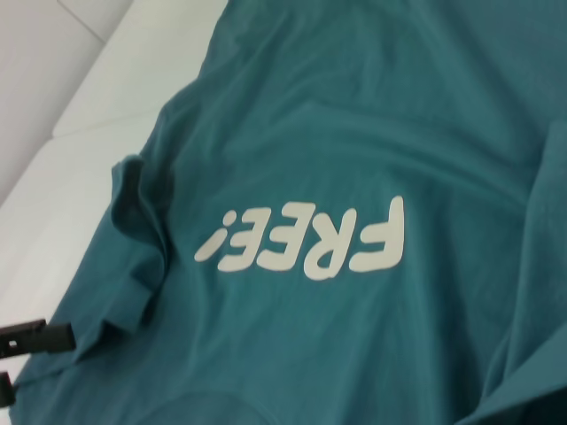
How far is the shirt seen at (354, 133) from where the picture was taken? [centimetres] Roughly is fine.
38 cm

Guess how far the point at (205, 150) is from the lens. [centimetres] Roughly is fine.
49 cm

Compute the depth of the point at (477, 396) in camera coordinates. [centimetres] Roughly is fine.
23 cm

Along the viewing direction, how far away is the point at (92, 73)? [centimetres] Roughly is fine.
88 cm

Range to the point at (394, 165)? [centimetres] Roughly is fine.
34 cm

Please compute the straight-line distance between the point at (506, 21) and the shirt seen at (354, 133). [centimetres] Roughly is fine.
12 cm

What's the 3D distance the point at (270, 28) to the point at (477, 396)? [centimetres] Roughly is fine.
43 cm

